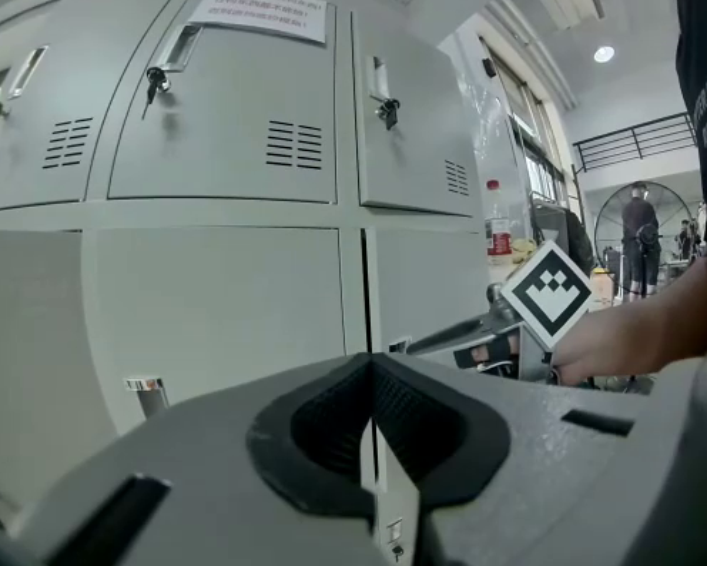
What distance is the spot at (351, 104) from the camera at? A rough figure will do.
24 cm

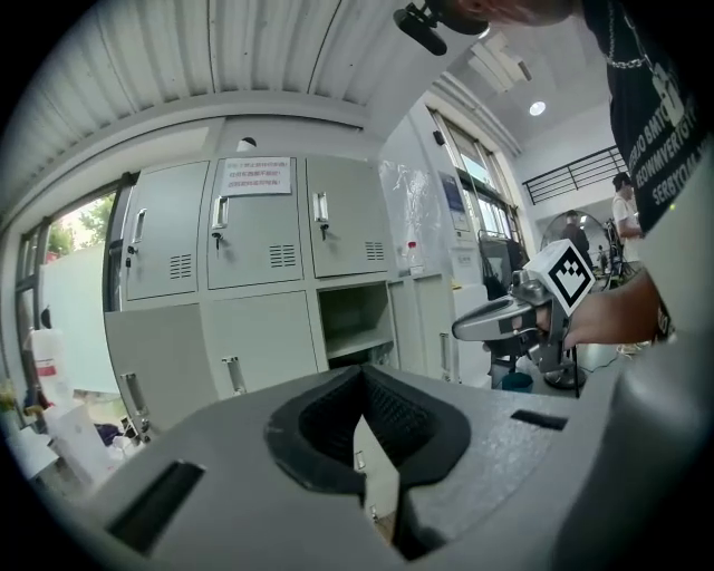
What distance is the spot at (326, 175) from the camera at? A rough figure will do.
51 cm

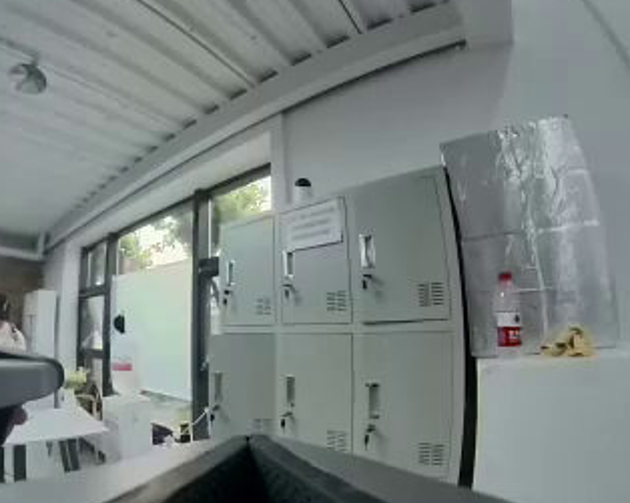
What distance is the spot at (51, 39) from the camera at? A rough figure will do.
107 cm

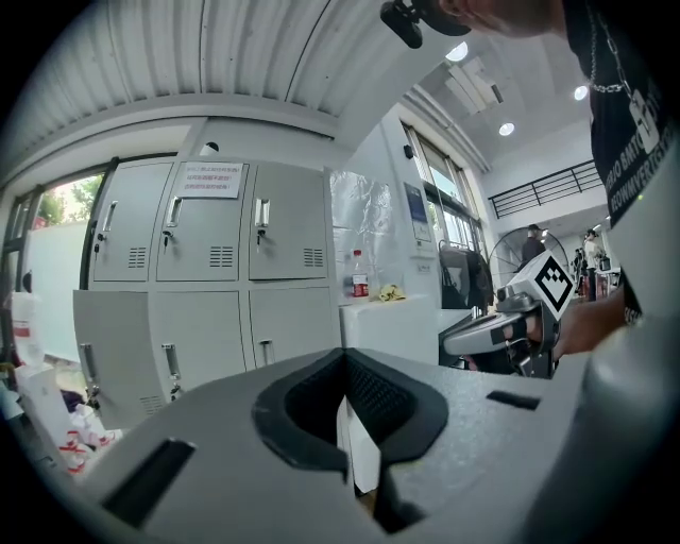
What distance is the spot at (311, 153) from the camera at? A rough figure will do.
111 cm

